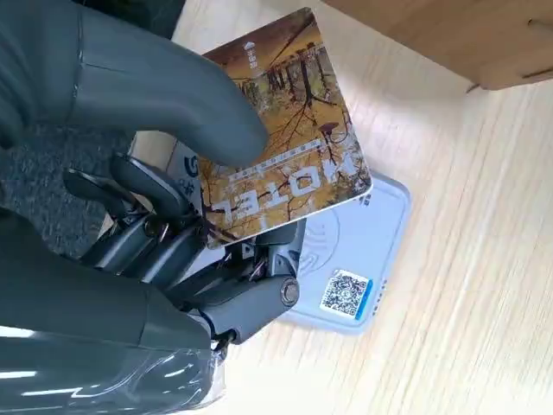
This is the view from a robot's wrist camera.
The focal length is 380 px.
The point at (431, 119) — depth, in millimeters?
around 227 millimeters
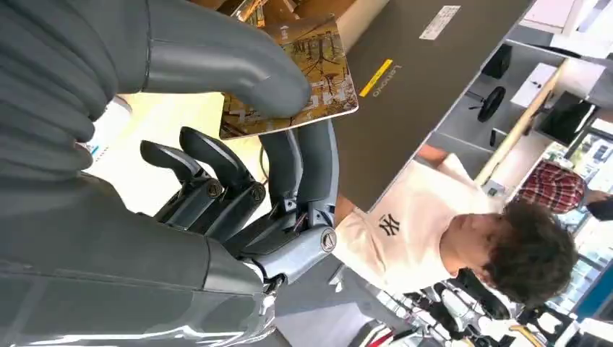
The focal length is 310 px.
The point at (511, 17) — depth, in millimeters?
around 400 millimeters
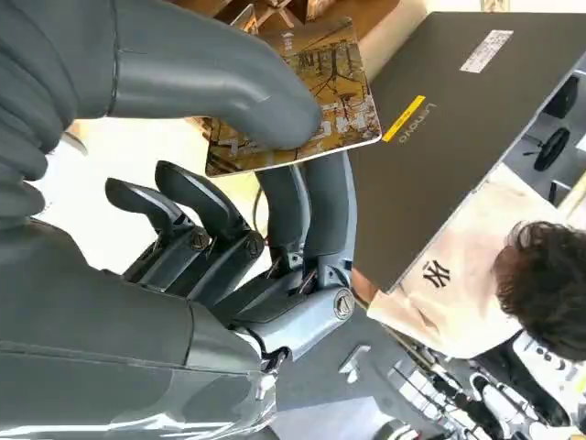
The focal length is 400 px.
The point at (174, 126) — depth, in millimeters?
around 413 millimeters
